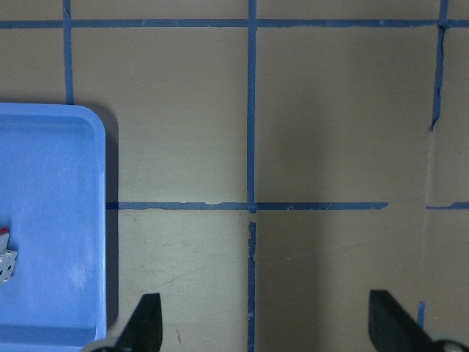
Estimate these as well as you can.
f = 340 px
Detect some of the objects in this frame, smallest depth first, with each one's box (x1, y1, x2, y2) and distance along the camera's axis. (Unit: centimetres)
1. white dice: [0, 227, 17, 285], 45.2 cm
2. blue plastic tray: [0, 103, 106, 352], 45.4 cm

